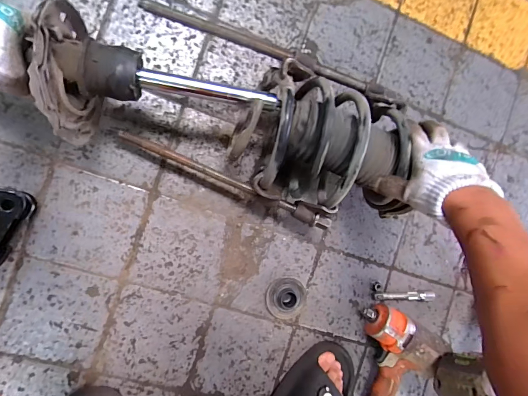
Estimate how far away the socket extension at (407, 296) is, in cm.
62.4
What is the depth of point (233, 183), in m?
0.492
